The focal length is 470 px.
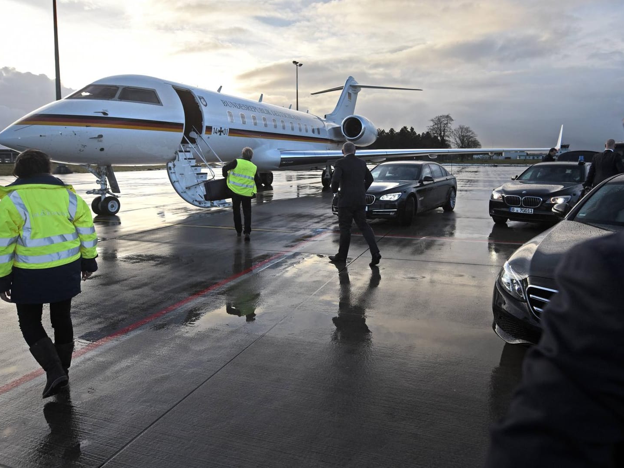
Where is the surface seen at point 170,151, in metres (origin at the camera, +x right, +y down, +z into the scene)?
(-4.05, -2.38, 13.39)

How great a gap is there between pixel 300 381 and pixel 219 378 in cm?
63

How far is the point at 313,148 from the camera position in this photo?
76.7ft

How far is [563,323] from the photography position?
0.86 metres

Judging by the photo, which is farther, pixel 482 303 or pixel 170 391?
pixel 482 303

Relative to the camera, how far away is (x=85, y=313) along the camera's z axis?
512 cm

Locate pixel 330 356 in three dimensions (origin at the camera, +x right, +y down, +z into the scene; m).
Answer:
(0.16, 1.05, 4.01)

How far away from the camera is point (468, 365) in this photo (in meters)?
3.82

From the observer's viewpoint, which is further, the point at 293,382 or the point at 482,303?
the point at 482,303

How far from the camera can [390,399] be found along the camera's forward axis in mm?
3306

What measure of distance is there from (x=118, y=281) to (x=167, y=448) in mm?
4097

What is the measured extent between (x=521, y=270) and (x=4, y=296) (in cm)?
407

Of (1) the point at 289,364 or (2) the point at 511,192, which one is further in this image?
(2) the point at 511,192

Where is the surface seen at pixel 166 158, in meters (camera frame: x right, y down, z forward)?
(-4.19, -2.16, 13.44)

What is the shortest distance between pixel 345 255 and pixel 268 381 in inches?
157

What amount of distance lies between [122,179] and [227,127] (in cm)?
1761

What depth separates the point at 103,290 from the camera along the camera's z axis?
5.95 m

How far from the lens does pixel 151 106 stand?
41.7ft

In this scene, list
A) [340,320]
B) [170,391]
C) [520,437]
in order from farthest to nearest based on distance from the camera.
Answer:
1. [340,320]
2. [170,391]
3. [520,437]

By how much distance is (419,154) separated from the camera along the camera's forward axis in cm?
2119

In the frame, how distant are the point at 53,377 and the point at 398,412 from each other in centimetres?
246

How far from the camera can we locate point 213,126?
15118 millimetres

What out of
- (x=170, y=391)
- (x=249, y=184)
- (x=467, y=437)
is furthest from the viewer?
(x=249, y=184)
